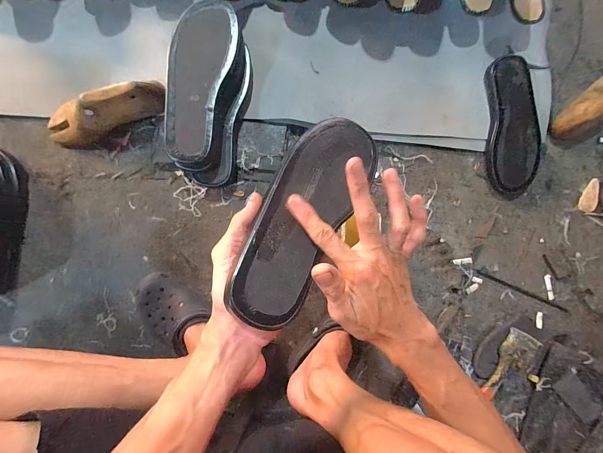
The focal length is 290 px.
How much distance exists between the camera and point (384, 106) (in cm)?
56.8

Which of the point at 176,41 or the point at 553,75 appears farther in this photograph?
the point at 553,75

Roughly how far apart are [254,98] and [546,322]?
73.5cm

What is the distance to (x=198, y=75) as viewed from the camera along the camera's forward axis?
1.499 ft

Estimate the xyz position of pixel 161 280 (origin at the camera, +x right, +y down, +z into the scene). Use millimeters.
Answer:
(-244, 94, 510)

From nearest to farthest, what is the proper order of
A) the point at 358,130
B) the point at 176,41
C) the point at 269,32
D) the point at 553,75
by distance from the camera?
the point at 358,130 → the point at 176,41 → the point at 269,32 → the point at 553,75

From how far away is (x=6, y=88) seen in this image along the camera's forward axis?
53.0cm

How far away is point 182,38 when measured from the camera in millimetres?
449

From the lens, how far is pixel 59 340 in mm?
545

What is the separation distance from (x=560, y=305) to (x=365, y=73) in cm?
62.0

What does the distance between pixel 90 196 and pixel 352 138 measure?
0.490 meters

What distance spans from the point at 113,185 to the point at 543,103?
85.1 centimetres

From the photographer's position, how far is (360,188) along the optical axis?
25.7cm

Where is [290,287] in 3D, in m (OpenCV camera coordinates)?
(-0.010, 0.057, 0.275)

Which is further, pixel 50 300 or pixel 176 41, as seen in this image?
pixel 50 300

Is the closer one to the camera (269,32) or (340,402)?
(340,402)

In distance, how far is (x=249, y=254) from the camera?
260 mm

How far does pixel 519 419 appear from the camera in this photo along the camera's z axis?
1.944 ft

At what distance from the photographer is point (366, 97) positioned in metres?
0.561

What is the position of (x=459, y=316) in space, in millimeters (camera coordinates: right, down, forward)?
(310, 176, 573)

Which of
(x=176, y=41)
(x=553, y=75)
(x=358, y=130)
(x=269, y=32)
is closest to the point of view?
(x=358, y=130)

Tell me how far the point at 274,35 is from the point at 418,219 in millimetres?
451

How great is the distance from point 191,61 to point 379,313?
454 mm
